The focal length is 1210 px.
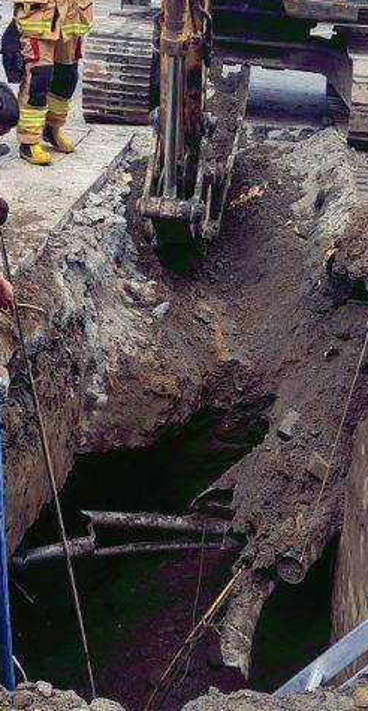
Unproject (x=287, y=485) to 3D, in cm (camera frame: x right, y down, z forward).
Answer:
(53, 66, 641)

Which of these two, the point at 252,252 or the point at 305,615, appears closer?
the point at 305,615

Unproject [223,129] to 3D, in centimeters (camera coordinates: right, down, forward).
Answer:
(31, -174, 927)

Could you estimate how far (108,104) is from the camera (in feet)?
29.6

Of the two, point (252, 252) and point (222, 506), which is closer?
point (222, 506)

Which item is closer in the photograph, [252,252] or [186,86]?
[186,86]

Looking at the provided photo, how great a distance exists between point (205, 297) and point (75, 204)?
1.18m

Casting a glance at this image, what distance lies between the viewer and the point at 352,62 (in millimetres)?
9478

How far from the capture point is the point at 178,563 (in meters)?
6.76

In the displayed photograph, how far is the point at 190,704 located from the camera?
389cm

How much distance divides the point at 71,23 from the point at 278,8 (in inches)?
111

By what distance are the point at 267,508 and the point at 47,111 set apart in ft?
10.3

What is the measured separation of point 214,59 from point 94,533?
5.46m

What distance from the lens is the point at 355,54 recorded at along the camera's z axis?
9.52 meters

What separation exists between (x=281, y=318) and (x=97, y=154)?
72.8 inches

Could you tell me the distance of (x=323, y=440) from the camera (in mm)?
6408

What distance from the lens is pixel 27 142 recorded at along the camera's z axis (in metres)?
7.78

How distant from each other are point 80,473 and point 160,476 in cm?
60

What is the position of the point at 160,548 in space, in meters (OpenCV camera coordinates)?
(-0.12, 0.98, 6.42)

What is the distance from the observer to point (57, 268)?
6471 mm

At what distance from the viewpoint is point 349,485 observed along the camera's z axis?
20.0 feet
